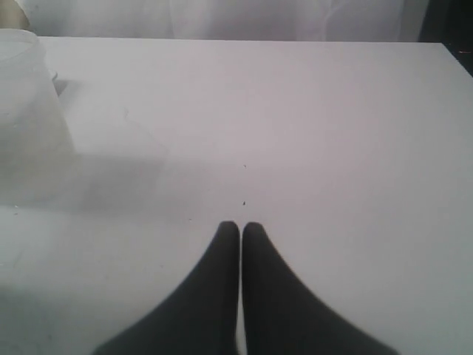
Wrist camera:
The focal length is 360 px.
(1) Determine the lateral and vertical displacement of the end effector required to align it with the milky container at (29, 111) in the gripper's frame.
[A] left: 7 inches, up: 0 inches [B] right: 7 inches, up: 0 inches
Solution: A
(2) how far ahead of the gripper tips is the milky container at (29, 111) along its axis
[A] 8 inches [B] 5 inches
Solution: A
